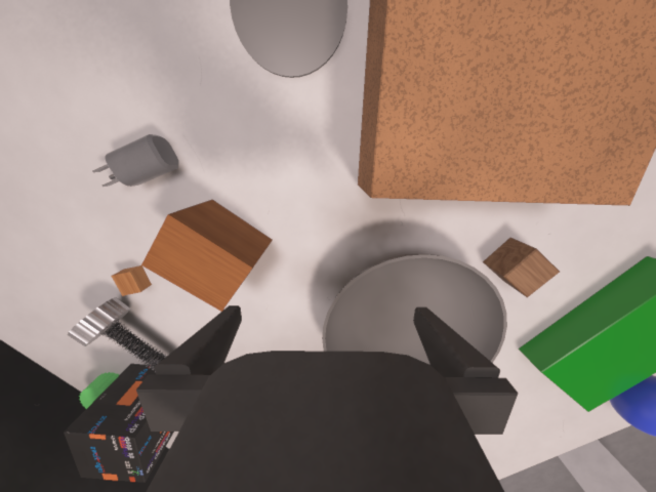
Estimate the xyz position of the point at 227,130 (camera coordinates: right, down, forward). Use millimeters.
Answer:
(-89, -102, 214)

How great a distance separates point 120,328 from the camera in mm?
257

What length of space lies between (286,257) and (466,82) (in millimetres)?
198

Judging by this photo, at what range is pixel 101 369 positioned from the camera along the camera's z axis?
30.9cm

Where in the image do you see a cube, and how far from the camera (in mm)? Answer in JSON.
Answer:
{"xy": [521, 267], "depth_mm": 217}

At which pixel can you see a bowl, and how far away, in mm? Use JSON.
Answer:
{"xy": [409, 287], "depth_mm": 260}

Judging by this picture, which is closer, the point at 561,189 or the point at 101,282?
the point at 561,189

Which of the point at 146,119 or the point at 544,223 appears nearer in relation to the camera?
the point at 146,119

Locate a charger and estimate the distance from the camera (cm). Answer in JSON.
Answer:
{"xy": [140, 161], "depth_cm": 19.8}

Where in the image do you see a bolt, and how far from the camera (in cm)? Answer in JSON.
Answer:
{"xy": [114, 330], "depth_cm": 25.5}

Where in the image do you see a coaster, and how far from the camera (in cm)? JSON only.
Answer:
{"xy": [290, 33], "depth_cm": 18.7}

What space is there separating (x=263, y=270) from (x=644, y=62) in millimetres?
294

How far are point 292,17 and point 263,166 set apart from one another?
0.367 ft

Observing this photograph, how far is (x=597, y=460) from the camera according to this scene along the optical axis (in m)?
1.115

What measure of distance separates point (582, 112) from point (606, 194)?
0.053m

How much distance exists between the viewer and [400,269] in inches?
9.66

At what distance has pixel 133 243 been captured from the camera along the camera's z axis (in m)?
0.251

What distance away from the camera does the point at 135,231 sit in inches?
9.71

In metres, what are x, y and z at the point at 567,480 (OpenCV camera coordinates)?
(1.656, 1.621, 1.682)

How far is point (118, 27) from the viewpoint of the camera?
0.191 meters

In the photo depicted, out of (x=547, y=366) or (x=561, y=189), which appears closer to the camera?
(x=561, y=189)

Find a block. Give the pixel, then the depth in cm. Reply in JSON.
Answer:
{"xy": [206, 251], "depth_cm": 18.0}

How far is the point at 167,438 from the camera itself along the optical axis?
0.286 m
